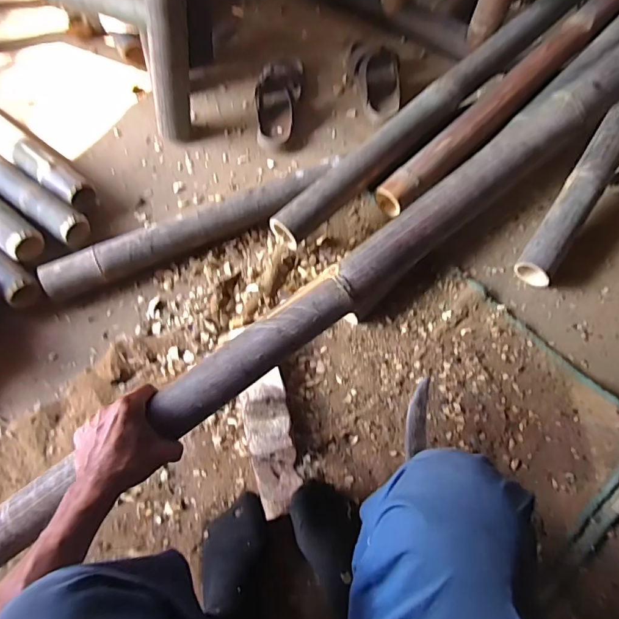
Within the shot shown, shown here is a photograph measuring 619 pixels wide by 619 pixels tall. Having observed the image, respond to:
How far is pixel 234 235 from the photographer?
35.03 inches

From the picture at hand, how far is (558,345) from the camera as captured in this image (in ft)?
2.78

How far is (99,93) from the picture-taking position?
112.5cm

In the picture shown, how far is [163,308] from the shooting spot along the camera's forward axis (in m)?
0.85

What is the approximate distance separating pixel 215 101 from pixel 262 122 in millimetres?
152

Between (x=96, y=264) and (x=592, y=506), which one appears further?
(x=96, y=264)

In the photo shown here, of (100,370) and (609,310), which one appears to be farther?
(609,310)

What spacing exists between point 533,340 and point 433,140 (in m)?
0.42

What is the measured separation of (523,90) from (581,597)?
2.897 feet

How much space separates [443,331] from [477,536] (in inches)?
22.02

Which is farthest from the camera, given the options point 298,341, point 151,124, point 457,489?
point 151,124

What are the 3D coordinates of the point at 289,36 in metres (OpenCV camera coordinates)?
(-0.051, -0.693, 1.163)

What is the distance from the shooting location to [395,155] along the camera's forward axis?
876 mm

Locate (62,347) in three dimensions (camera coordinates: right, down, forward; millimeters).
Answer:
(-442, 67, 821)

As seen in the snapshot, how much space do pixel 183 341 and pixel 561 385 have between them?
26.11 inches

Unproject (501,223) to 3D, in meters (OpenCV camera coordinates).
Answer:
(0.387, -0.175, 0.937)

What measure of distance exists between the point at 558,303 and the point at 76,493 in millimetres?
836

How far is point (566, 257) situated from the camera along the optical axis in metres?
0.88

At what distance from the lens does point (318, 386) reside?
0.80 meters

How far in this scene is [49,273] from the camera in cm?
79.6

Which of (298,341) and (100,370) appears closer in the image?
(298,341)

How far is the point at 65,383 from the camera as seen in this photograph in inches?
30.56

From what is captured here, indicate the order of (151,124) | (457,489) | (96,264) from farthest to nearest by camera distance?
(151,124) → (96,264) → (457,489)
